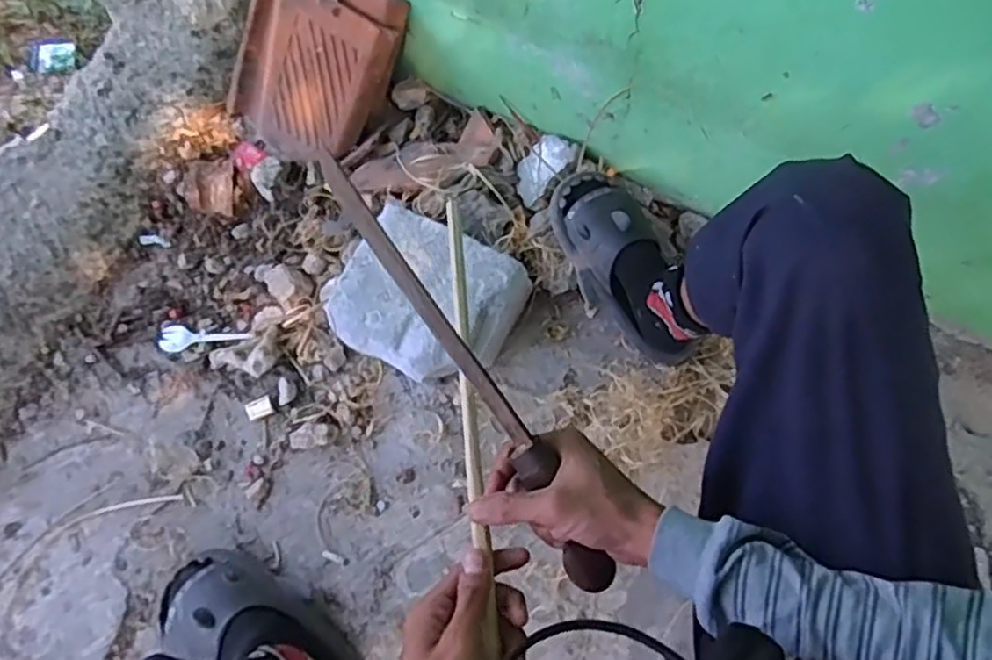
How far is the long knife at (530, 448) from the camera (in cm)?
53.6
